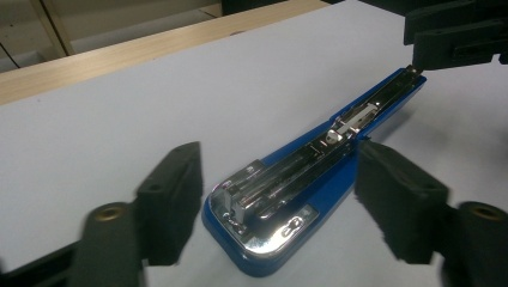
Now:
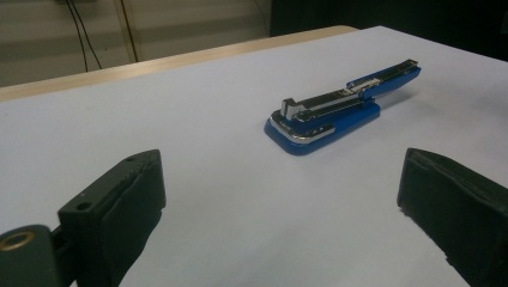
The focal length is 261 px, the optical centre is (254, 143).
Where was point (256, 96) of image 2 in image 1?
[192, 137]
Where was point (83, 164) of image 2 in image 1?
out of view
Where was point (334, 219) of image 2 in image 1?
out of view
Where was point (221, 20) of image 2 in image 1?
out of view
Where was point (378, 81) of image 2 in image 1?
[374, 110]
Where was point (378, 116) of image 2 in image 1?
hidden
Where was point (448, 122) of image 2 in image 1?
[467, 160]
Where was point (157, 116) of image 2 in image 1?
[6, 208]
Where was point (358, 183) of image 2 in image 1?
out of view
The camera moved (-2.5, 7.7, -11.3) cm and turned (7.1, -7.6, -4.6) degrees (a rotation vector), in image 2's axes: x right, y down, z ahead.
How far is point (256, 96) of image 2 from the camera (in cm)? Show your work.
In image 1: (192, 137)
Lens distortion: small
Without the rotation = (192, 137) rotated by (-7.1, 7.6, 4.6) degrees = (227, 166)
Disparity in y = 166 − 96 = 70 px
Pixels from centre = 166 − 143 = 23 px
Depth = (focal length × move down − pixels from centre × move ahead) ÷ disparity = (261 × 7.7 − 23 × (-11.3)) ÷ 70 = (2009.7 − (-259.9)) ÷ 70 = 2269.6 ÷ 70 = 32.4 cm
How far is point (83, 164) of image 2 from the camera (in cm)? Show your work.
In image 1: out of view, so can't triangulate
Depth ≈ 22.1 cm
